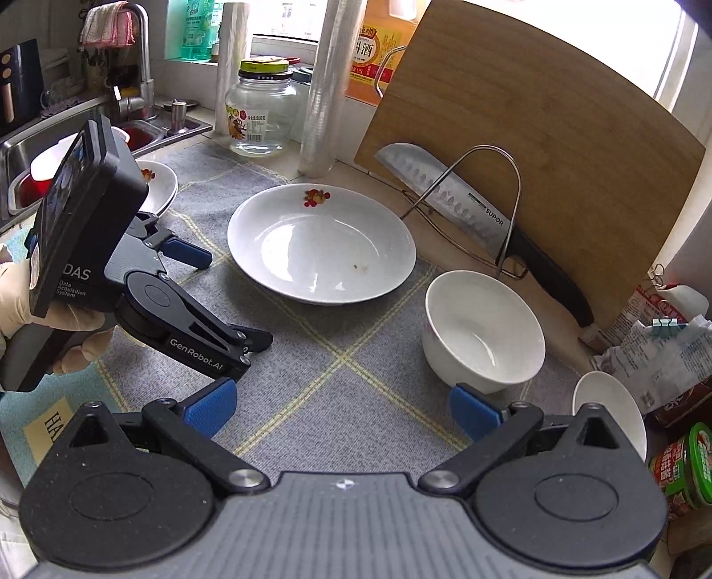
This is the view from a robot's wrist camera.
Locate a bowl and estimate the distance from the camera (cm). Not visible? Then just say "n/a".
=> (483,332), 28.7 cm
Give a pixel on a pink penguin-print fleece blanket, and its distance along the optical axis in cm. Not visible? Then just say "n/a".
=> n/a
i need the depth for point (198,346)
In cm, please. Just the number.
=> 16.3
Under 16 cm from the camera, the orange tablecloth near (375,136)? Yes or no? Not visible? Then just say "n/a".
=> n/a
